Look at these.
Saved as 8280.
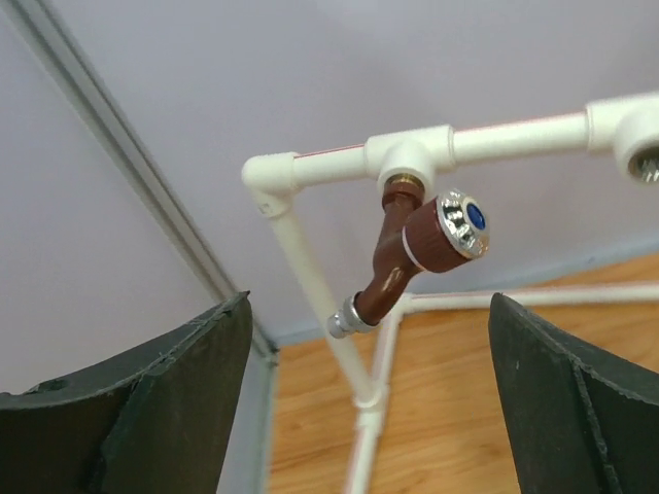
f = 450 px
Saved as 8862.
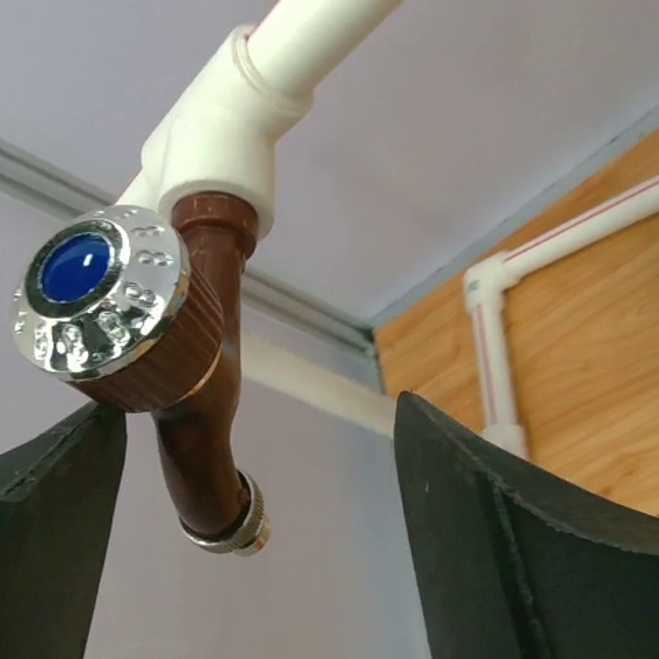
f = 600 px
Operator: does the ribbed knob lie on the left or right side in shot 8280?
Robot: right
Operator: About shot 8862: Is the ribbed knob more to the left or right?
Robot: left
